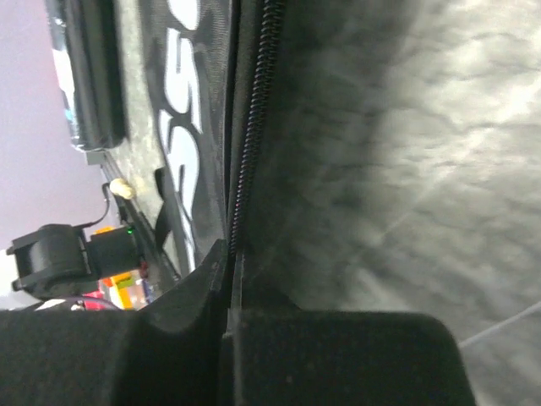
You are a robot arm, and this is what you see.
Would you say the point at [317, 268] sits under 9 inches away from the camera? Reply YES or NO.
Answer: YES
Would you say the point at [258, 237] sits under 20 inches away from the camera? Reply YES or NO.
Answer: YES
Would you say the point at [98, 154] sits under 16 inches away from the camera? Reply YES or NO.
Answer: NO
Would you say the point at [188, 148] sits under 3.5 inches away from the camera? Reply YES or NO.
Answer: NO
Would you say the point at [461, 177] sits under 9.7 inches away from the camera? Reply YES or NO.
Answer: YES
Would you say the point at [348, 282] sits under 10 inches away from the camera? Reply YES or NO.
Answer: YES
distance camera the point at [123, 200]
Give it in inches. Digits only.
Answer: 21.1
